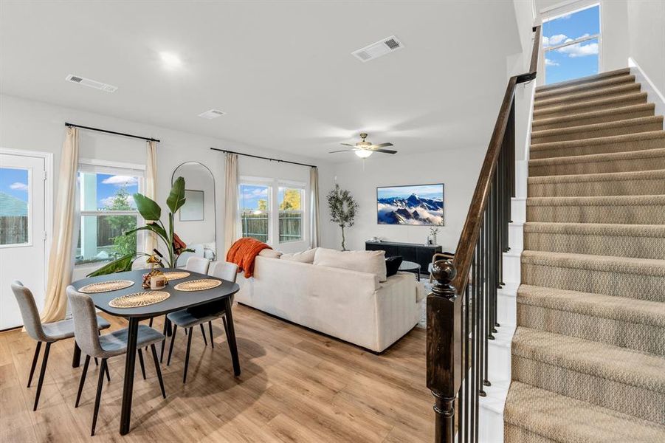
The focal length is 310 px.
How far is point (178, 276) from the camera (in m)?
3.006
